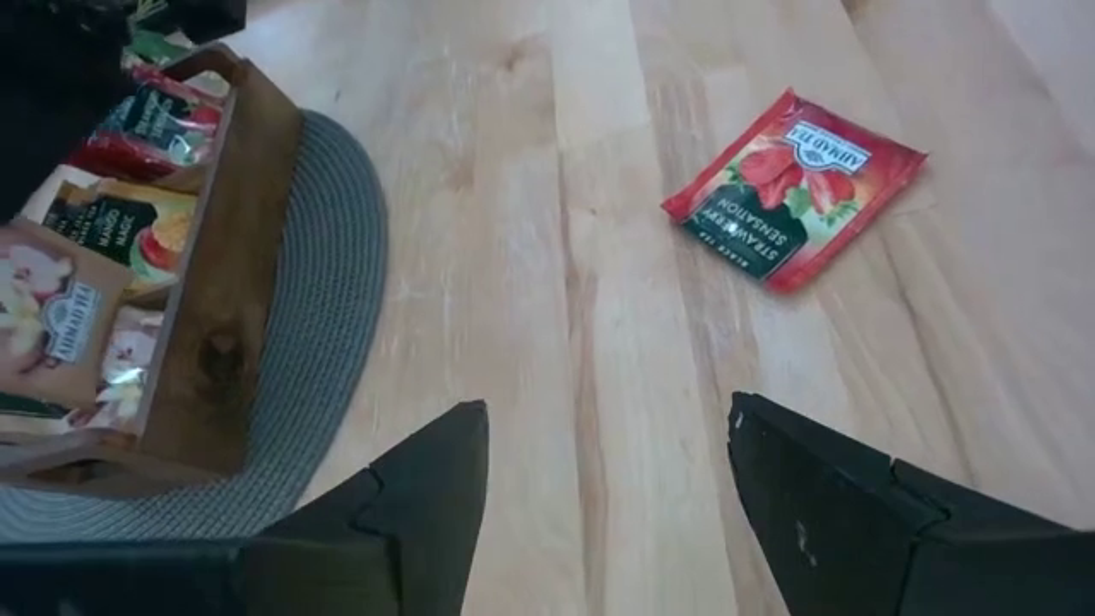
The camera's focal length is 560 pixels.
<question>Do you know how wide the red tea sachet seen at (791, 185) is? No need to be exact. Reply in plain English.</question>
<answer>The real width of the red tea sachet seen at (791, 185) is roughly 7 cm.</answer>
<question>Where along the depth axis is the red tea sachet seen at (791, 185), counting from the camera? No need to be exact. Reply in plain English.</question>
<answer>The depth of the red tea sachet seen at (791, 185) is 21 cm.</answer>
